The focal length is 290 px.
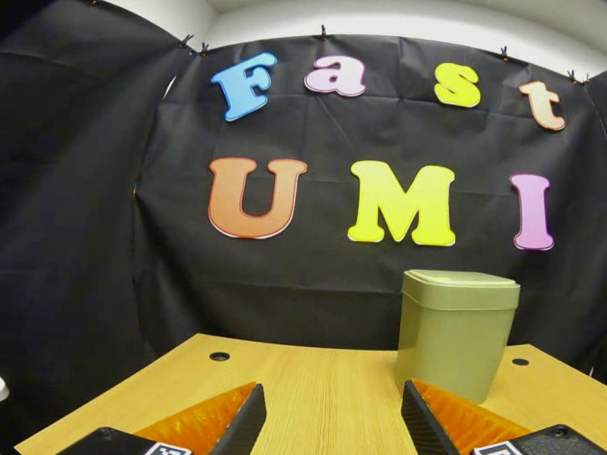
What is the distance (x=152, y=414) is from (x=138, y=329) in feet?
1.766

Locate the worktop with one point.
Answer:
(325, 441)

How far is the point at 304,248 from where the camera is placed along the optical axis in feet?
2.692

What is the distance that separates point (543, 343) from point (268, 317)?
926 mm

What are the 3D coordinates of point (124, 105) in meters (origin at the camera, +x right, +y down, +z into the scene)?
(-0.639, -0.512, 0.783)

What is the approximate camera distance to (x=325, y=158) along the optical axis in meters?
0.885

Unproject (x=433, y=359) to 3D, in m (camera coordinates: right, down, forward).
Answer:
(0.207, 0.236, 0.379)

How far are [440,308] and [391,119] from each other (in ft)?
2.521

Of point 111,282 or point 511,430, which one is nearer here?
point 511,430

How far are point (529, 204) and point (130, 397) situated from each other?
1.203 meters

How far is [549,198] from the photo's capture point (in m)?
0.704

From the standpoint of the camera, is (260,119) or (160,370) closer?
(160,370)

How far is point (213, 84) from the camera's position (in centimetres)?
98.1

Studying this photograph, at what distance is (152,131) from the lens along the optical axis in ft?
3.020

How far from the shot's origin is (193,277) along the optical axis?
804mm

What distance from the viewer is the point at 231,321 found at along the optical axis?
78.2cm

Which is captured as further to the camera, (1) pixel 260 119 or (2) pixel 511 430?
(1) pixel 260 119

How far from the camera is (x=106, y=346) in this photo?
25.96 inches

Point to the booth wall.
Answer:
(64, 235)
